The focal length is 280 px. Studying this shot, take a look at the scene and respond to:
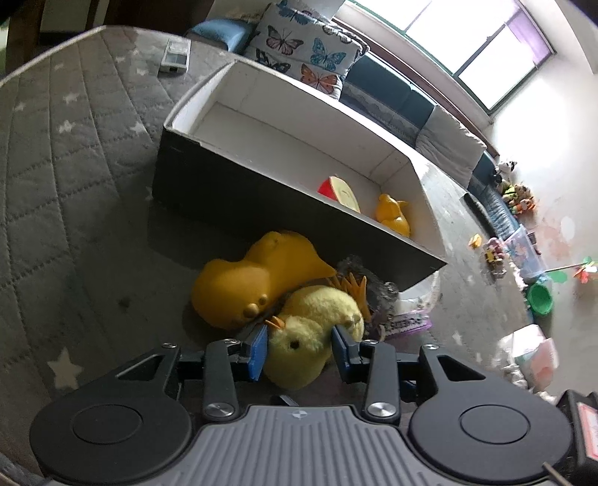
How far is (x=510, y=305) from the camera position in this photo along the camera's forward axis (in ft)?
1.622

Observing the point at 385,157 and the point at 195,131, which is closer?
the point at 195,131

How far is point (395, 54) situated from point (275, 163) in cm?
251.4

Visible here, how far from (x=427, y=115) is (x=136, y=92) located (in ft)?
6.700

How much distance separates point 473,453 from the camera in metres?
0.040

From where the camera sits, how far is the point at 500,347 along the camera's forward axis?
0.380 m

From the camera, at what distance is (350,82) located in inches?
60.95

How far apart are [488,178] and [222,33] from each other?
2.369 m

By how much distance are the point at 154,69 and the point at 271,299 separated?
15.50 inches

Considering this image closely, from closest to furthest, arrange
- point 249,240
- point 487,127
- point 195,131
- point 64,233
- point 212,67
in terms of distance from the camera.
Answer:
1. point 64,233
2. point 249,240
3. point 195,131
4. point 212,67
5. point 487,127

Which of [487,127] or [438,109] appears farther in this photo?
[487,127]

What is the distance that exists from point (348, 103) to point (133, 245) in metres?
1.779

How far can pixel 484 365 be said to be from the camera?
0.328 meters

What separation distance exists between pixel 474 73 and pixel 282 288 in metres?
3.258

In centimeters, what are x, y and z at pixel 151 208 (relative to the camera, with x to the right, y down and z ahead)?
(-12.1, -4.4, 19.8)

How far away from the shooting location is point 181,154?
164 mm

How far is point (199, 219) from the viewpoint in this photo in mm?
216

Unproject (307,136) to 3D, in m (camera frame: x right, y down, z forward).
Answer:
(0.008, -0.168, 0.342)

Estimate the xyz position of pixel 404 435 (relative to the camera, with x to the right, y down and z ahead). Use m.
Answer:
(0.024, 0.041, 0.053)

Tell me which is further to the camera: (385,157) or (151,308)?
(385,157)

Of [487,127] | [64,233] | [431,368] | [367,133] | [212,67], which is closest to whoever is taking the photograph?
[431,368]

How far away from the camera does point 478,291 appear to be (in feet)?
1.387

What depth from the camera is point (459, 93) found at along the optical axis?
2.082m
